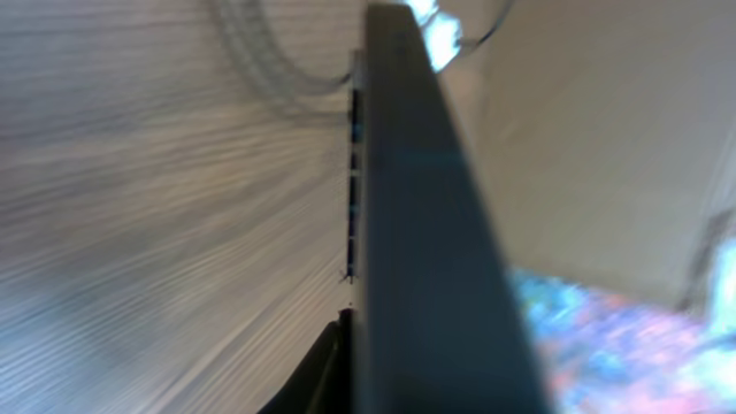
**If I drew a straight line from the point at (537,181) to the point at (593,177), how long would it be (mm)? Digits only.**
104

**If I drew a straight line from the point at (161,55) to the point at (182,372), how long would it be (mm)? Digits only.**
176

**If I drew a straight line from the point at (47,136) to the point at (615,135), how long would it be (mm)? Digits only.**
809

